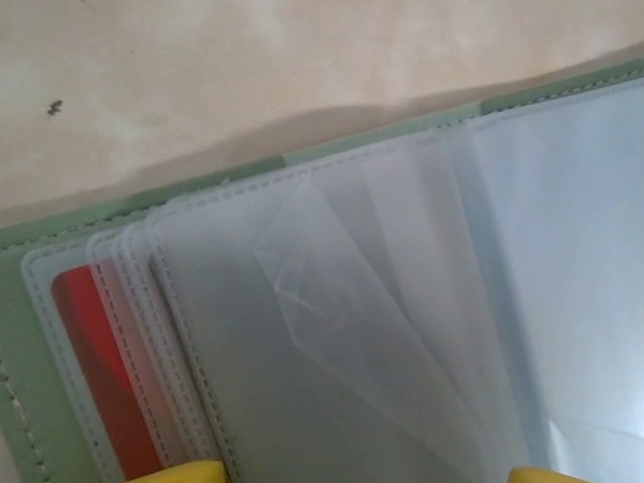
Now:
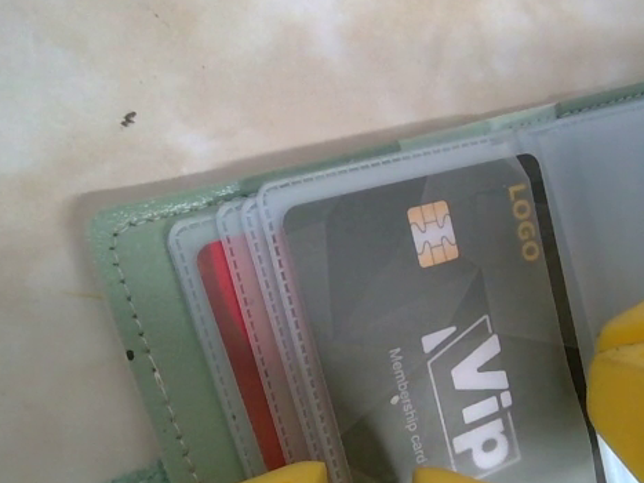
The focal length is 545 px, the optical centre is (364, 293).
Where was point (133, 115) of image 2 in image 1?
[59, 103]
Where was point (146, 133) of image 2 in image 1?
[74, 121]
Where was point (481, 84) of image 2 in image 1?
[441, 60]
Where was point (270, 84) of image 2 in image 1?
[204, 67]
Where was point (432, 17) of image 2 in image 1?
out of view
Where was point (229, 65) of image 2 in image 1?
[159, 49]
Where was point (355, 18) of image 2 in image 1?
out of view
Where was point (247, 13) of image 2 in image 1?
out of view
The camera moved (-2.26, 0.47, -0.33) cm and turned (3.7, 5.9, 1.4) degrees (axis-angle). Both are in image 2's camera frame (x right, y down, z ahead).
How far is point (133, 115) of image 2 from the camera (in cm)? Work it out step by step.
In image 1: (59, 103)
Lens distortion: small
Corrected for the turn = (59, 103) rotated by (-3.7, -5.9, -1.4) degrees = (-17, 139)
Parallax in x = -17 - 133 = -150 px
Pixels from centre = -17 - 364 = -381 px
Depth = (focal length × move right - pixels from centre × move ahead) / parallax = (545 × (-2.26) - (-381) × (-0.33)) / (-150) = (-1231.7 - 125.73) / (-150) = -1357.43 / (-150) = 9.0 cm
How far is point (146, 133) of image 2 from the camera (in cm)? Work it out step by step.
In image 1: (74, 121)
Lens distortion: small
Corrected for the turn = (74, 121) rotated by (-3.7, -5.9, -1.4) degrees = (0, 158)
Parallax in x = 0 - 146 = -146 px
Pixels from centre = 0 - 364 = -364 px
Depth = (focal length × move right - pixels from centre × move ahead) / parallax = (545 × (-2.26) - (-364) × (-0.33)) / (-146) = (-1231.7 - 120.12) / (-146) = -1351.82 / (-146) = 9.3 cm
